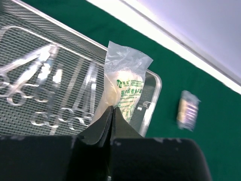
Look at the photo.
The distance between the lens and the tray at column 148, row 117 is 337 millimeters.
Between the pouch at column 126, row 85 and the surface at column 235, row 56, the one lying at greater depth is the surface at column 235, row 56.
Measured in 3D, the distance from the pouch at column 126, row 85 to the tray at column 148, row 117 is 202 millimeters.
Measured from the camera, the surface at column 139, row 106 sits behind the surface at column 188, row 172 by 332 millimeters.
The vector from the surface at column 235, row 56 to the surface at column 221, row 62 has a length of 62 millimeters.
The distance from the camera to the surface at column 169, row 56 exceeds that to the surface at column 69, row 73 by 119 millimeters.
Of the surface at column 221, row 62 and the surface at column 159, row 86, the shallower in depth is the surface at column 159, row 86.
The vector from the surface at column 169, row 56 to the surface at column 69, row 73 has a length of 292 millimeters.
